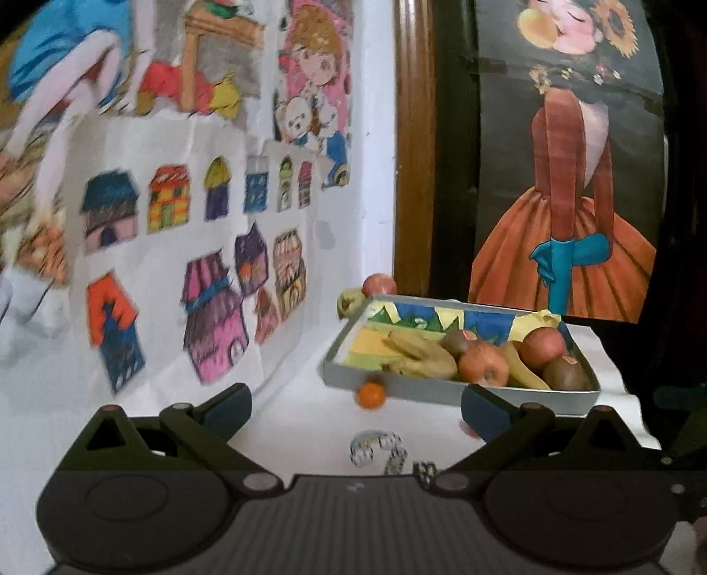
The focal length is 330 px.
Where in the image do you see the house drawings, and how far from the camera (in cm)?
[208,286], 25.7 cm

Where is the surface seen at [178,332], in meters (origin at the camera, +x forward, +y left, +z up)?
(0.229, 0.138, -0.020)

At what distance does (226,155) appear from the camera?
0.790 feet

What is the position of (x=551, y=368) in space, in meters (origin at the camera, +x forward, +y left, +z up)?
(0.344, -0.238, -0.074)

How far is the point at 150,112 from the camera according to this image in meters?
0.16

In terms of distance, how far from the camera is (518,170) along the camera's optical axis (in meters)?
0.70

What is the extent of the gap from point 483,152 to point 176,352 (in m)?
0.79

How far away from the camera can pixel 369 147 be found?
0.59 meters

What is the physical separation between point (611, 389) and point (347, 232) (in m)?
0.51

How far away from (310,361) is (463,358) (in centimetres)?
20.6

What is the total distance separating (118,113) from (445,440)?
39.3cm

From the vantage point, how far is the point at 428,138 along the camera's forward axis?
21.89 inches

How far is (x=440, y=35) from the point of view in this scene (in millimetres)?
610

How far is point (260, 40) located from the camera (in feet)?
0.79

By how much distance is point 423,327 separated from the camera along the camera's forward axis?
54.6 cm

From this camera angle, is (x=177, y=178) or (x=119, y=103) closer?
(x=119, y=103)

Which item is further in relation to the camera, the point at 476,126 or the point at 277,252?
the point at 476,126
